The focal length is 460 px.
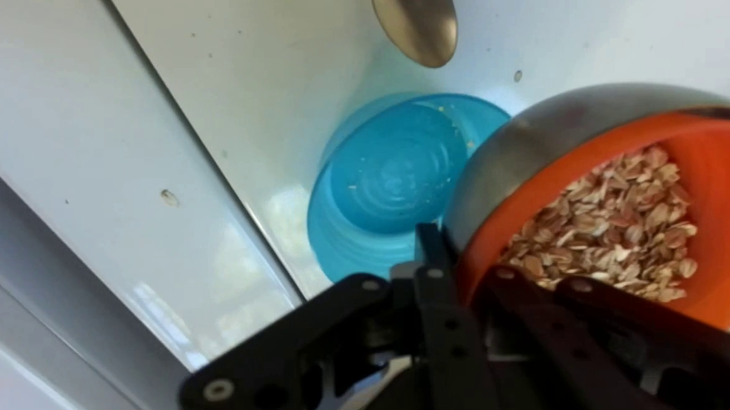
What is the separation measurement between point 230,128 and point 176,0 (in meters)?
0.06

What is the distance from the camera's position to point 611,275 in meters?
0.19

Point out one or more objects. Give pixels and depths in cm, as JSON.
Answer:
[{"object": "orange bowl", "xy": [720, 190], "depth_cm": 17.4}]

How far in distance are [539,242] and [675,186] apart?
5.7cm

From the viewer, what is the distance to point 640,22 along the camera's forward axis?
0.860 ft

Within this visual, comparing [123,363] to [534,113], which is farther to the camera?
[123,363]

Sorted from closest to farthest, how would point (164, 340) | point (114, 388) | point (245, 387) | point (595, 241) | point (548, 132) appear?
point (245, 387)
point (548, 132)
point (595, 241)
point (164, 340)
point (114, 388)

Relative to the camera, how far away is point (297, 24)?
213mm

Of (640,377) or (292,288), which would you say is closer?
(640,377)

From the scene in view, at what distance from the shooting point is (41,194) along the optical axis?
0.22 meters

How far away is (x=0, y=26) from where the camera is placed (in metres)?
0.18

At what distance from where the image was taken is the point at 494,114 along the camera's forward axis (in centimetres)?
25.4

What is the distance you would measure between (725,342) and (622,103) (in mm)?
64

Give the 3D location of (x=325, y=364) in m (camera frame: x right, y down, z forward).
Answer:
(-0.009, 0.035, 0.102)

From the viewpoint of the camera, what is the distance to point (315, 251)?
9.67 inches

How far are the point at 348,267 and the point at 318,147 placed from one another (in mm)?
68

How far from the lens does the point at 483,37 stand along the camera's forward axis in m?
0.24

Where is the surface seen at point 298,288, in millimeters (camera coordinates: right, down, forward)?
(-43, 54, 296)
